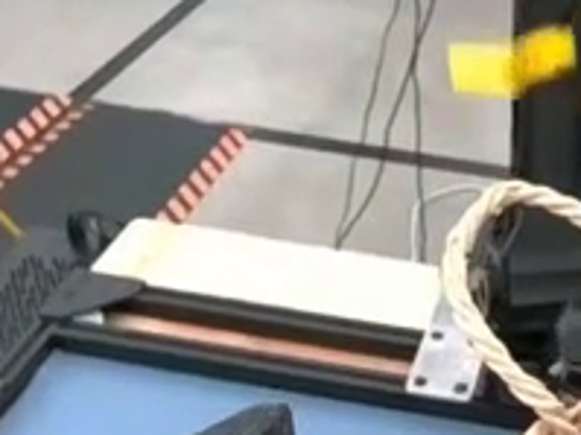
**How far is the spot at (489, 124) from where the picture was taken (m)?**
2.727

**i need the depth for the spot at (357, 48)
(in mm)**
3179

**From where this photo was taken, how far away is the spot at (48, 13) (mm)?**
3460

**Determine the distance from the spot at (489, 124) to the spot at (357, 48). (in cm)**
63.2

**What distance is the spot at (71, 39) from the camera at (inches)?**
129.3

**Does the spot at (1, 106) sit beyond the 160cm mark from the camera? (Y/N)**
Y

